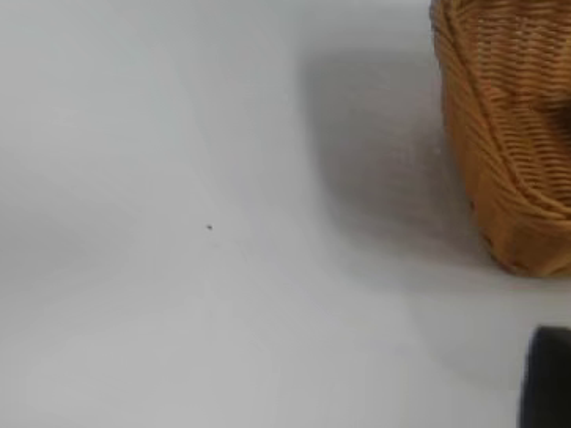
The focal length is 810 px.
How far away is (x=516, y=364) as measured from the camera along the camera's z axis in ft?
1.347

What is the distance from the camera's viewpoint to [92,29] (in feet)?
1.815

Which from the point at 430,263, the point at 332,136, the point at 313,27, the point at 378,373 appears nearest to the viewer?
the point at 378,373

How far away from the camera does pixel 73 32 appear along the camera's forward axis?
1.799 feet

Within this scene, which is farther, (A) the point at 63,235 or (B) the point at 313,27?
(B) the point at 313,27

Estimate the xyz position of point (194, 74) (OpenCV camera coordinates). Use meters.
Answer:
(-0.060, -0.092, 0.536)

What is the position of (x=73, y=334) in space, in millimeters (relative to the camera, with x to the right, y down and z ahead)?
(-104, 59, 392)

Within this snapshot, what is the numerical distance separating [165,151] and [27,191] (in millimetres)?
84

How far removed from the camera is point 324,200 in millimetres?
475

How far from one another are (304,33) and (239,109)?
9.4cm

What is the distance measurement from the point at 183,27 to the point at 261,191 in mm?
159

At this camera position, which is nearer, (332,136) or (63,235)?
(63,235)

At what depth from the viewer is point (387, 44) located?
1.909ft

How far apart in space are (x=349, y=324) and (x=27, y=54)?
0.282m

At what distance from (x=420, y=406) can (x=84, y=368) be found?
0.160 metres

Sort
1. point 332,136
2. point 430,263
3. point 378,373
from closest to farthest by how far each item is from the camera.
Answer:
point 378,373 < point 430,263 < point 332,136

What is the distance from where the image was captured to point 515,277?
44.8 cm

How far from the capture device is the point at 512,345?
0.418m

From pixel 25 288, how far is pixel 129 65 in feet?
0.617

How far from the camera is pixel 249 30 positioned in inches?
22.56

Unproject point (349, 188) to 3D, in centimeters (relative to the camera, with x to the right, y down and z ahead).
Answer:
(3.8, -1.5, 48.4)

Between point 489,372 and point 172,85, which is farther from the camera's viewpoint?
point 172,85

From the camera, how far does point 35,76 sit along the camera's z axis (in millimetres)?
516
